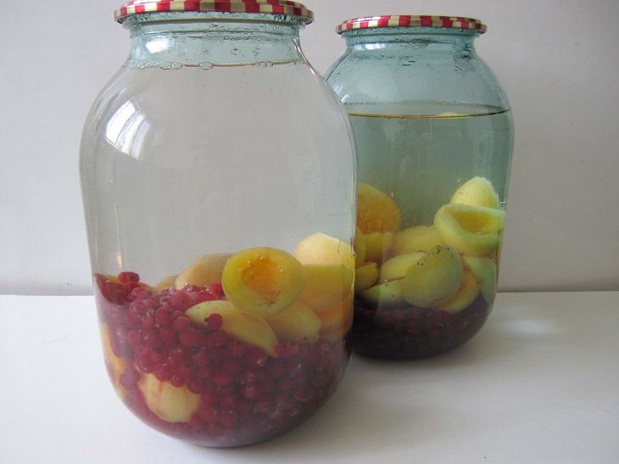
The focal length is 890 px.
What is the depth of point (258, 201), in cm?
52.4
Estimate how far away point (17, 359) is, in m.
0.658
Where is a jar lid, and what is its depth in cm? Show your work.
Position in the image: (412, 23)
Edge pixels: (336, 28), (485, 25)
Apparent size = √((485 − 336)² + (28 − 25)²) = 149 px
Real size ≈ 9.7 cm
Depth = focal length × real size ÷ apparent size = 890 × 9.7 ÷ 149 = 57.9 cm
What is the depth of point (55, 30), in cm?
71.2
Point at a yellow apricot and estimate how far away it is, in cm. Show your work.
Position in the image: (237, 323)
Edge pixels: (193, 305), (277, 342)
Apparent size = √((277 − 193)² + (342 − 305)²) = 92 px
Real size ≈ 5.1 cm
Depth = focal length × real size ÷ apparent size = 890 × 5.1 ÷ 92 = 49.3 cm
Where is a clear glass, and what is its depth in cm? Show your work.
Position in the image: (219, 226)
Edge pixels: (209, 13), (232, 444)
Apparent size = √((232 − 209)² + (444 − 13)²) = 432 px
Real size ≈ 24.7 cm
Depth = focal length × real size ÷ apparent size = 890 × 24.7 ÷ 432 = 50.9 cm
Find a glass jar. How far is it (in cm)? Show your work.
Position in the image: (425, 181)
Edge pixels: (420, 16), (427, 354)
Apparent size = √((427 − 420)² + (354 − 16)²) = 338 px
Real size ≈ 23.2 cm
Depth = focal length × real size ÷ apparent size = 890 × 23.2 ÷ 338 = 61.1 cm
